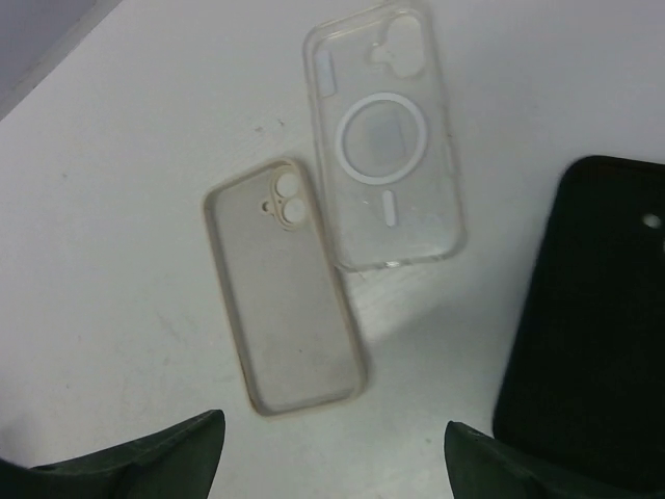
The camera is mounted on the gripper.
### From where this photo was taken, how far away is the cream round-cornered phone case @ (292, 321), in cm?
It's 25.0 centimeters away.

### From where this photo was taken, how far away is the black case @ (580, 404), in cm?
It's 18.9 centimeters away.

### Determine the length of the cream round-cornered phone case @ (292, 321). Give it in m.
Roughly 0.149 meters.

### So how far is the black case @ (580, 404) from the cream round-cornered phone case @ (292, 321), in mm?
~155 millimeters

